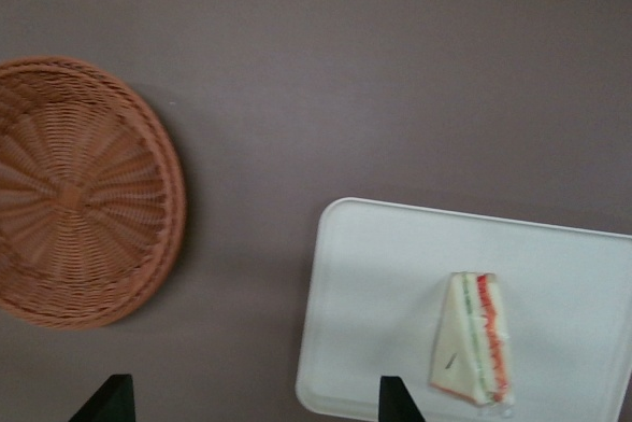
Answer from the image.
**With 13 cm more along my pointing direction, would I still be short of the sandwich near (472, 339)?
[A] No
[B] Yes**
B

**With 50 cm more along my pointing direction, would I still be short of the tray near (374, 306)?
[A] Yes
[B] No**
B

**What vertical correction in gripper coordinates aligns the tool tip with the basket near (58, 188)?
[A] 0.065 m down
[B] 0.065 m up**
B

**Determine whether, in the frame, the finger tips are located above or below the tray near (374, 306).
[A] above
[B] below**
B

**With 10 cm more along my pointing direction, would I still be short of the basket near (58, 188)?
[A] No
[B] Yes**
B

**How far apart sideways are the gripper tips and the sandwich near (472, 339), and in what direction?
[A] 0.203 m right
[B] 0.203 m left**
A

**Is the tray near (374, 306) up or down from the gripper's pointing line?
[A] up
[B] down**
B

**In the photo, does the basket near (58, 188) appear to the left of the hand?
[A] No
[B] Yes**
B

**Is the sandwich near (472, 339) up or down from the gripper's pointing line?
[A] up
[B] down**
B

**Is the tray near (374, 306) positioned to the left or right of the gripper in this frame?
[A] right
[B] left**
A

